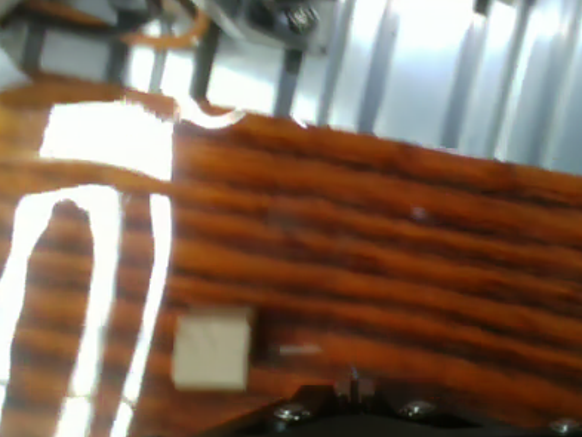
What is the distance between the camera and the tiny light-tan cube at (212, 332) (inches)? about 11.2 in
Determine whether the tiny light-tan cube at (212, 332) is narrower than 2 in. yes
